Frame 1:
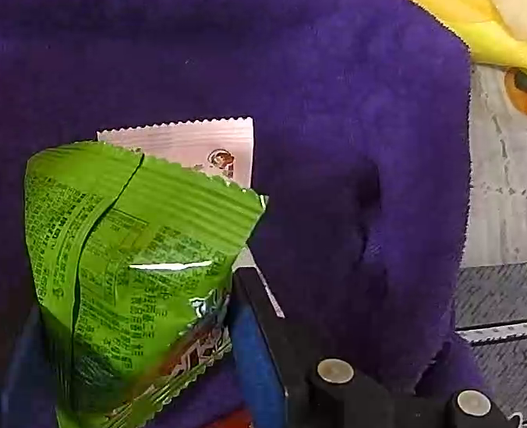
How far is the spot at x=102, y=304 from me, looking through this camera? approximately 0.087 m
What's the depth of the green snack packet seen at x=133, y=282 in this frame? approximately 0.084 m
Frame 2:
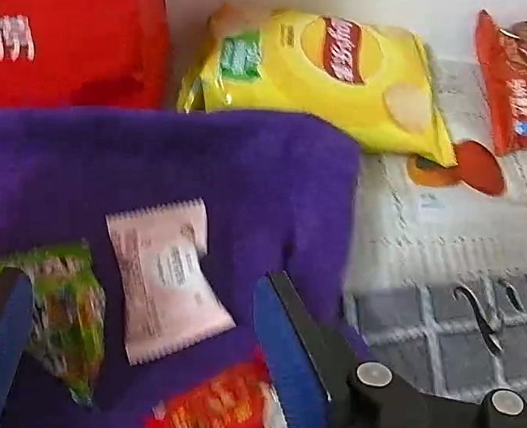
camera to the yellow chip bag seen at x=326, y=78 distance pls approximately 0.309 m
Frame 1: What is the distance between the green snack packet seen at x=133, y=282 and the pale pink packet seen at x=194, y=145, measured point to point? approximately 0.083 m
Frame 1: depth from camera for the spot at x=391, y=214 approximately 0.158 m
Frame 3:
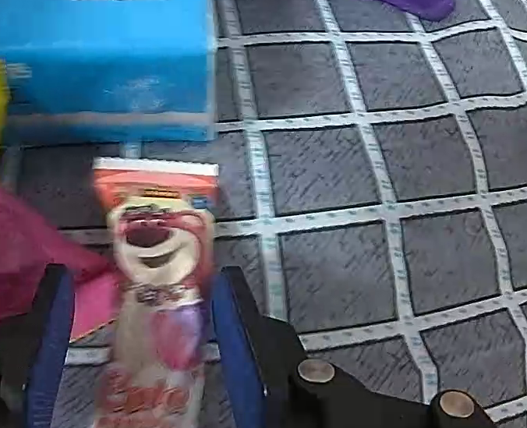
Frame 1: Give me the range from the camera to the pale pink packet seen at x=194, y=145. approximately 0.159 m
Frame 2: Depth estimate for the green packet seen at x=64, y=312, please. approximately 0.190 m
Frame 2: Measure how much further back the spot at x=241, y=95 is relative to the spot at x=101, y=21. approximately 0.060 m
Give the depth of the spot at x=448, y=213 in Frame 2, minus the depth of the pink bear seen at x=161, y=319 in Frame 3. 0.193 m
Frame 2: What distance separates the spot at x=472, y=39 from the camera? approximately 0.387 m
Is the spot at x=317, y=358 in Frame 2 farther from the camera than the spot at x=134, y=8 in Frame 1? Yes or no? no
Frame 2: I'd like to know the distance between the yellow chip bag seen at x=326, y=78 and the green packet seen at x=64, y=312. approximately 0.218 m
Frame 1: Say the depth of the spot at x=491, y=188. approximately 0.195 m
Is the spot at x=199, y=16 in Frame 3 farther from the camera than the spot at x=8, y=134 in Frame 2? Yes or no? no
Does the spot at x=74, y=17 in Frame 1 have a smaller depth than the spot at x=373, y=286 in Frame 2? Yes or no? yes
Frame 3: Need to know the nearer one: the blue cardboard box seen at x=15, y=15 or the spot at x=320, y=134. the blue cardboard box seen at x=15, y=15
